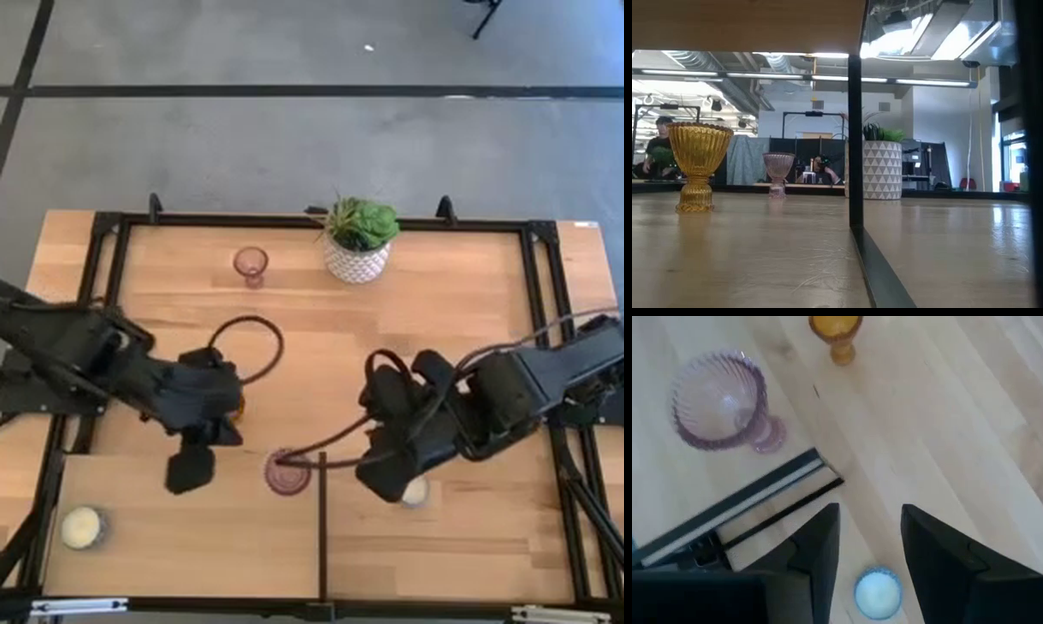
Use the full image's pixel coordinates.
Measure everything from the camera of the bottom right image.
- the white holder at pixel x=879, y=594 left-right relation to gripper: Right.
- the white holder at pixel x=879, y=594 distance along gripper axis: 174 millimeters.
